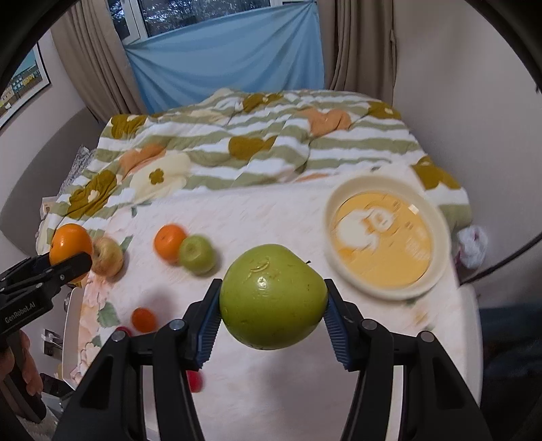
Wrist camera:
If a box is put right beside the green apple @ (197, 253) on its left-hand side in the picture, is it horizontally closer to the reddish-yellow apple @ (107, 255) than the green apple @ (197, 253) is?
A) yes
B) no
A
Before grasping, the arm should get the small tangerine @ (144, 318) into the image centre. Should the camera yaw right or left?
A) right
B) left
B
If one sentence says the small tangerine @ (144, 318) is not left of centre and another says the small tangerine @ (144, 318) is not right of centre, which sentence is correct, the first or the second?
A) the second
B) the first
A
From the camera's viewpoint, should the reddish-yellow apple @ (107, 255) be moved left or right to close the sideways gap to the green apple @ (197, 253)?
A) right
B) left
A
